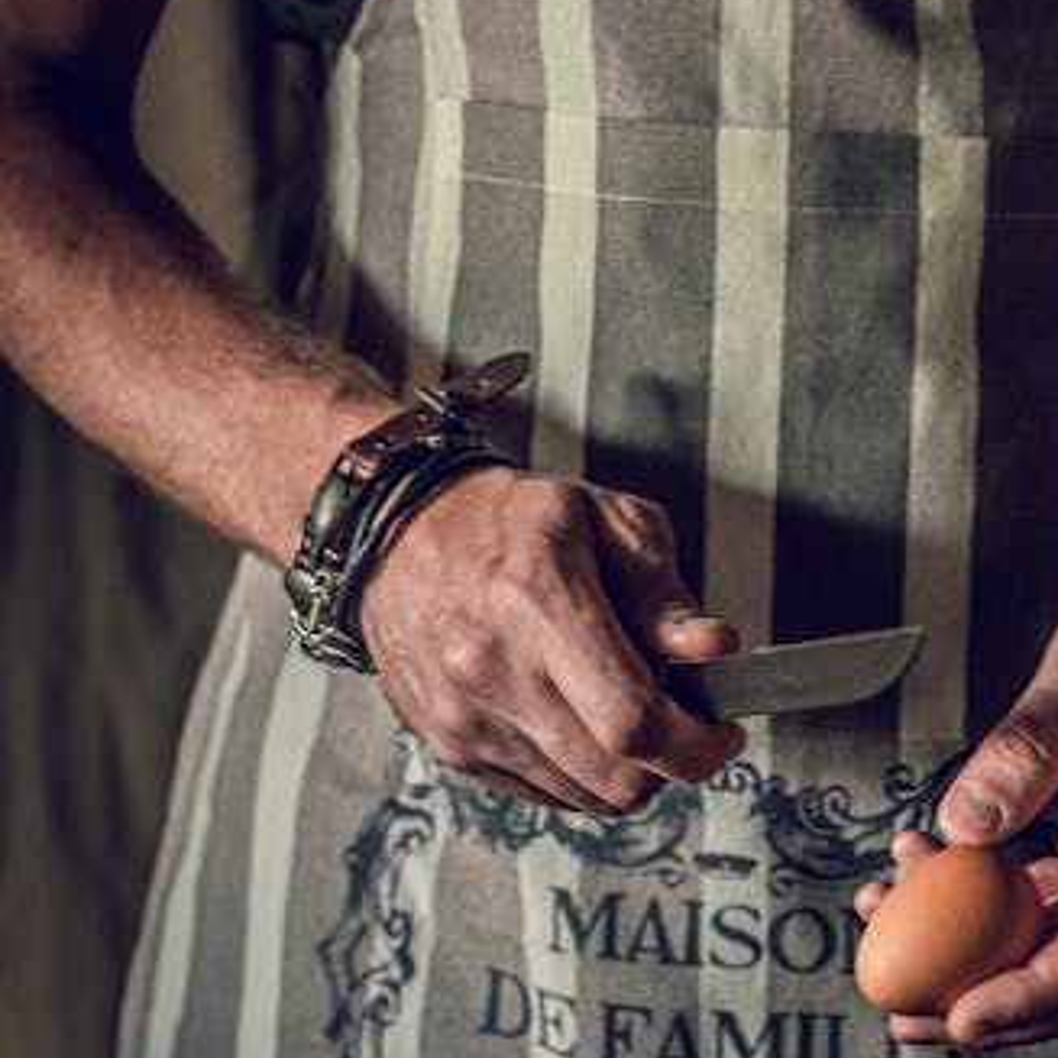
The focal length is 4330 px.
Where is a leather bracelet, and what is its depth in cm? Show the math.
Pixel: (386, 503)
Opposite edges: (292, 635), (512, 351)
Span in the image = sqrt((512 - 292)^2 + (635 - 351)^2) = 359 px
True span: about 10.4 cm
Distance = focal length * true span / span in the image = 4330 * 10.4 / 359 = 125.4 cm
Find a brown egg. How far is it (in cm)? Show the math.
Pixel: (946, 930)
Opposite edges: (862, 991), (1027, 871)
Span in the image = sqrt((1027 - 862)^2 + (991 - 871)^2) = 204 px
True span: about 5.7 cm
Distance = focal length * true span / span in the image = 4330 * 5.7 / 204 = 121.0 cm
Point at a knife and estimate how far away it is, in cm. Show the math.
Pixel: (794, 674)
Opposite edges: (668, 690), (914, 658)
Span in the image = sqrt((914 - 668)^2 + (690 - 658)^2) = 248 px
True span: about 6.8 cm
Distance = focal length * true span / span in the image = 4330 * 6.8 / 248 = 118.7 cm
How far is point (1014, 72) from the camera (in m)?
1.313
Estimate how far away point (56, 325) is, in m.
1.336
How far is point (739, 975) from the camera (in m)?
1.333
